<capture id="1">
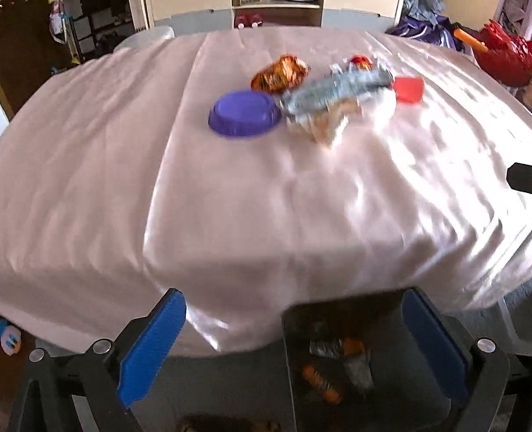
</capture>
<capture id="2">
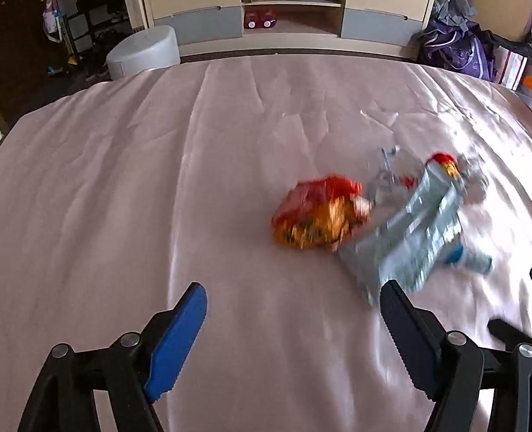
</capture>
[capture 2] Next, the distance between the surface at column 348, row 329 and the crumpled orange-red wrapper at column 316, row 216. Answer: about 76 millimetres
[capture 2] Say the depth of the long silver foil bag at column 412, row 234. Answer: about 161 millimetres
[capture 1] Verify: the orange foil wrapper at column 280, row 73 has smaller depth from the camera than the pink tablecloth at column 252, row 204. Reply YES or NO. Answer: NO
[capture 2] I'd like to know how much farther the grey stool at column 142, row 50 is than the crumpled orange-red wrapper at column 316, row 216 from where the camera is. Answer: about 637 millimetres
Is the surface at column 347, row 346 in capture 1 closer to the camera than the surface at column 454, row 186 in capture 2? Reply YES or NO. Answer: NO
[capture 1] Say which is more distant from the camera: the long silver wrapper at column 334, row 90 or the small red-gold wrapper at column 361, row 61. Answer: the small red-gold wrapper
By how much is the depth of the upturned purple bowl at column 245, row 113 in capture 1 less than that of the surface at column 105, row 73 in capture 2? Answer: 971 millimetres
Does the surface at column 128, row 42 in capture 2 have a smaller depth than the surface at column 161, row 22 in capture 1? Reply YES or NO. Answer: YES
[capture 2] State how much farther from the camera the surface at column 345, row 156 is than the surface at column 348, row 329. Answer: about 80 millimetres
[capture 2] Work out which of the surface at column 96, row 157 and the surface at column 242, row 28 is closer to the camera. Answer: the surface at column 96, row 157
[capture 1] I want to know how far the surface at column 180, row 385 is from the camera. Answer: about 421 millimetres
